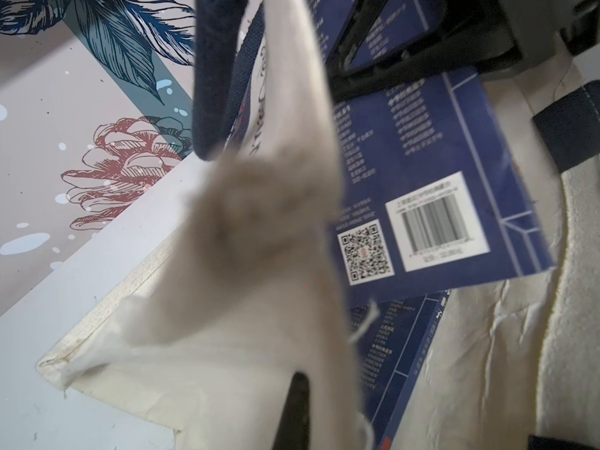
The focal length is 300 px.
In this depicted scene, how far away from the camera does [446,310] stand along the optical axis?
0.624 ft

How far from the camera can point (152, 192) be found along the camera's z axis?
1.776 feet

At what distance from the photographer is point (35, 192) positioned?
0.495 meters

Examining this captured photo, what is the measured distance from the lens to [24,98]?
0.446m

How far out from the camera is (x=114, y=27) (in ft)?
1.554

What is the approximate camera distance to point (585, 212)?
167 millimetres

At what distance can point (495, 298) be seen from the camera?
7.13 inches

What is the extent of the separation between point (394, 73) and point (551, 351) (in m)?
0.151

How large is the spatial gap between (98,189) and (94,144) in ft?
0.252

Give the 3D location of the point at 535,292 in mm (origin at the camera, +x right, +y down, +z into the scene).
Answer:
(136, 37, 168)

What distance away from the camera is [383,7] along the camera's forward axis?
123 millimetres

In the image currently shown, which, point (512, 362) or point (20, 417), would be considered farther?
point (20, 417)

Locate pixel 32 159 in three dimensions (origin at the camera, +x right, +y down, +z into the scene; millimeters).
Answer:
(-423, -97, 479)

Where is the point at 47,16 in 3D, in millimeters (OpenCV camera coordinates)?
(-362, -281, 428)

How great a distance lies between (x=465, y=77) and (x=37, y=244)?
0.665 m

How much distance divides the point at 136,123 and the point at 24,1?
19.4cm

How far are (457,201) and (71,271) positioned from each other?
0.582 metres

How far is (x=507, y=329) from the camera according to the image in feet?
0.547

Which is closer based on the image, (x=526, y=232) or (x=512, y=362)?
(x=526, y=232)

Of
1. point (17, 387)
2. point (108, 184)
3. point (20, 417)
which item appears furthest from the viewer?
point (108, 184)

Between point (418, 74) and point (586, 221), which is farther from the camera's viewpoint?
point (586, 221)

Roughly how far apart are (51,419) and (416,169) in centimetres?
44.0

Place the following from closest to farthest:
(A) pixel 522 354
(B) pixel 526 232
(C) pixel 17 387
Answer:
1. (B) pixel 526 232
2. (A) pixel 522 354
3. (C) pixel 17 387
